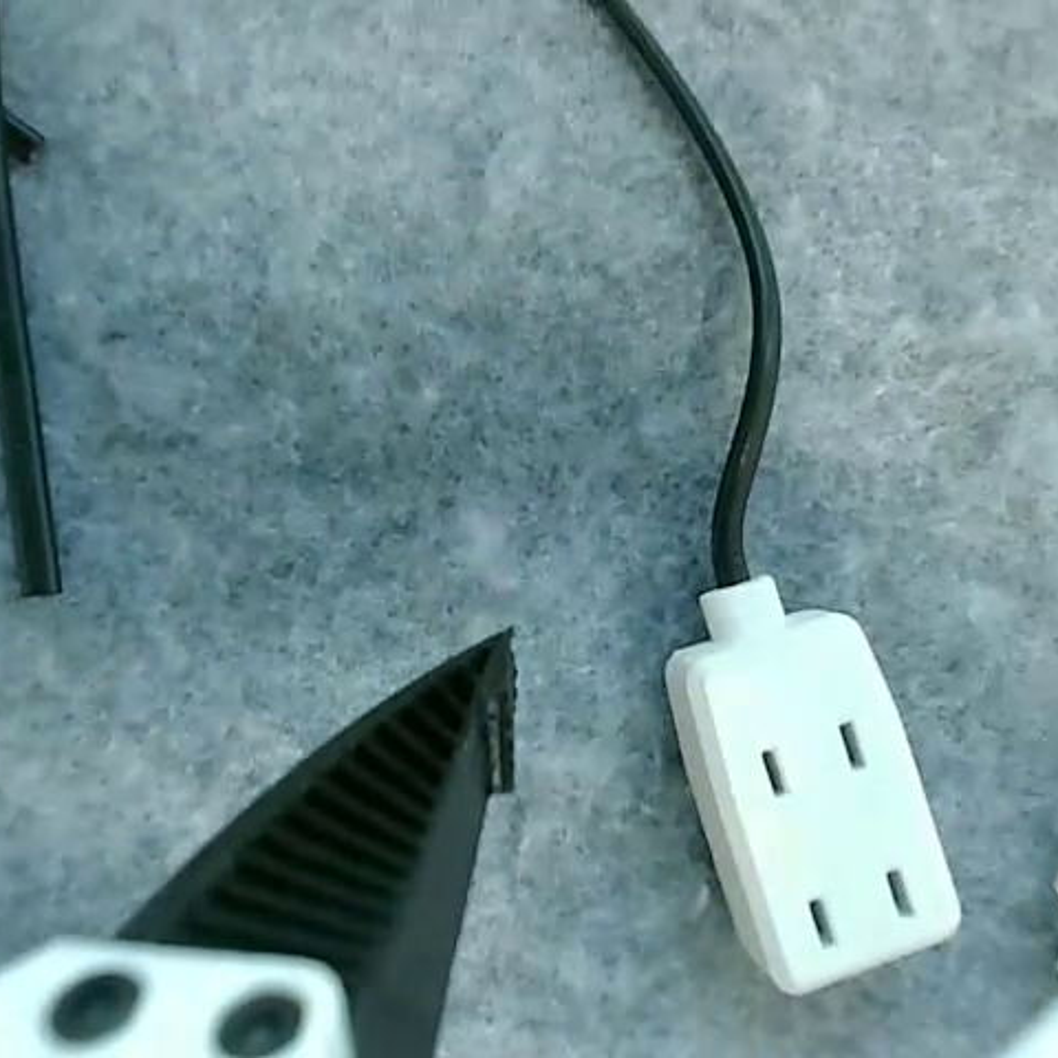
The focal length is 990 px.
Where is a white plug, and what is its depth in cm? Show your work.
Position in the image: (801, 765)
Opposite edges: (742, 584), (864, 970)
Span in the image = √((864 − 742)² + (970 − 584)²) = 405 px
True span ≈ 7.4 cm
Depth = focal length × true span / span in the image = 990 × 7.4 / 405 = 18.1 cm
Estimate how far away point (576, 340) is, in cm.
22.1
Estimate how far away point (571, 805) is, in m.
0.21
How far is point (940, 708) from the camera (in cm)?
21.4
